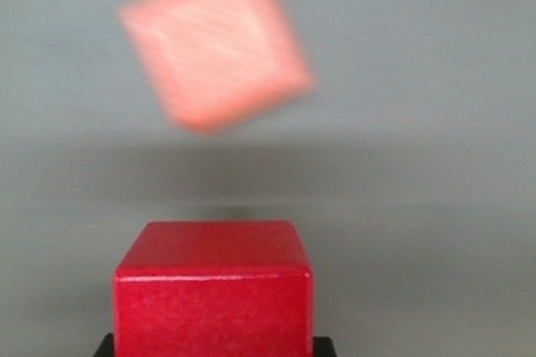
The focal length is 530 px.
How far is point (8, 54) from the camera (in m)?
0.24
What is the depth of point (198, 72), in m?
0.19
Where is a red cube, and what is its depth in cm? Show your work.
Pixel: (214, 308)
Endpoints: (114, 335), (311, 335)
Size in pixels = 311 - 114 = 197 px
Real size: about 5.1 cm
Depth = focal length * real size / size in pixels = 530 * 5.1 / 197 = 13.7 cm
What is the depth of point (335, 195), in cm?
25.7
